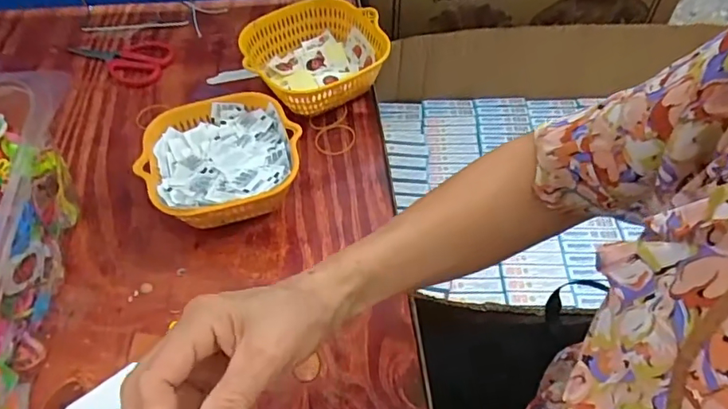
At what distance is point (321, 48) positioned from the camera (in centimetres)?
61.7

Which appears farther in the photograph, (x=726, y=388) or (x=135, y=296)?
(x=135, y=296)

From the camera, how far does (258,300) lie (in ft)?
0.943

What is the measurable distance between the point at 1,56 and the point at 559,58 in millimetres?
849

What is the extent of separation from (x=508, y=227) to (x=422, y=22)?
558 mm

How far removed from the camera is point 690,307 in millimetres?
221

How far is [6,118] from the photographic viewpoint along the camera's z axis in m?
0.449

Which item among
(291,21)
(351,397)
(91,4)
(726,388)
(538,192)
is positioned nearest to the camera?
(726,388)

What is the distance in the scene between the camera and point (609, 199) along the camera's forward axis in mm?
338

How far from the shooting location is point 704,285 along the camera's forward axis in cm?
21.6

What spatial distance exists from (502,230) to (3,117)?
17.26 inches

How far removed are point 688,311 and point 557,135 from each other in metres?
0.162

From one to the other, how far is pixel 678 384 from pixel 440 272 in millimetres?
154

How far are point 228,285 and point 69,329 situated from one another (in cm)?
13.8

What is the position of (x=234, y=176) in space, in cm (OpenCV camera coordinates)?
(-12.0, -2.6, 46.7)

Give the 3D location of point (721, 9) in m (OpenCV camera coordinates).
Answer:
(1.142, -0.623, 1.641)

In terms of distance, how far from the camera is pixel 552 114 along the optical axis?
0.904 metres

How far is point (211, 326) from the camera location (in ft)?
0.869

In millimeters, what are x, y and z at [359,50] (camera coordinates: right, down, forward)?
(-5, -183, 602)

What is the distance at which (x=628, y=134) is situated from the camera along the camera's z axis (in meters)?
0.298

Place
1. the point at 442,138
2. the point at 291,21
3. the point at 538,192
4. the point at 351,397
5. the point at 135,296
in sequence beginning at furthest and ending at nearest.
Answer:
the point at 442,138, the point at 291,21, the point at 135,296, the point at 351,397, the point at 538,192

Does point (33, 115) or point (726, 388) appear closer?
point (726, 388)

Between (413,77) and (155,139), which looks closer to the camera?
(155,139)
